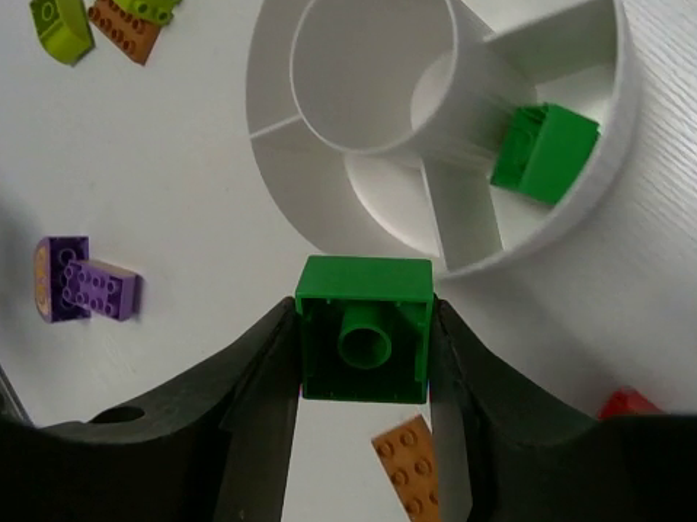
Q: If I'm looking through this camera, how far away is the dark green brick located at (364, 329)?
A: It's roughly 5.5 inches from the lens.
Q: What distance separates the dark green brick located at (364, 329) from the spot at (537, 98)?
A: Estimated: 6.0 inches.
Q: Give me the direct distance from the spot at (542, 413) to the spot at (248, 274).
A: approx 12.1 inches
Q: Quick one: depth of the spot at (542, 413)?
A: Looks like 3.0 inches.
Q: Can you tell if the spot at (101, 356) is closer to the camera than the spot at (331, 473)? (Y/N)
A: N
